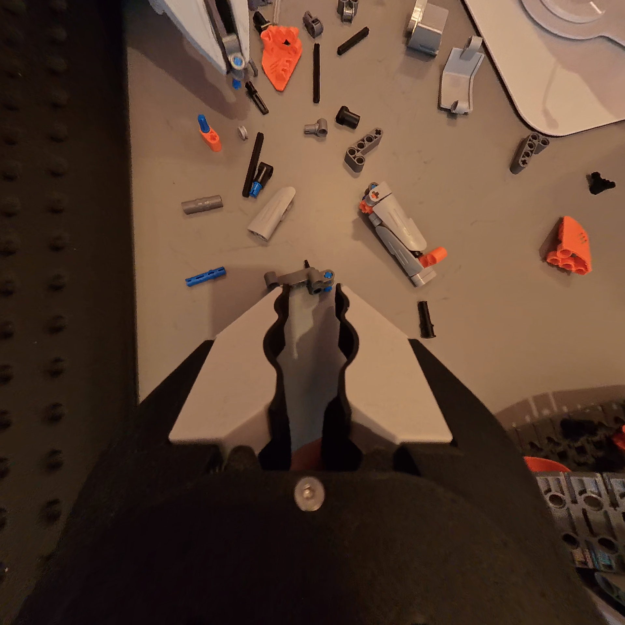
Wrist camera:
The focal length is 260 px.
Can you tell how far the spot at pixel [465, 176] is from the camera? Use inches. About 7.5 in.
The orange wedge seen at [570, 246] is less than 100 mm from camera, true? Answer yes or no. No.
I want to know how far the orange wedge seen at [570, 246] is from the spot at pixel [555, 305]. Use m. About 0.038 m.
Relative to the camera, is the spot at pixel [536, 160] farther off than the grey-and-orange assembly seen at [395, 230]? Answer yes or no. Yes.
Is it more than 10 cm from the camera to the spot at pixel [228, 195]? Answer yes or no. Yes.
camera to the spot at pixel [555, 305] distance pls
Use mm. About 178 mm.
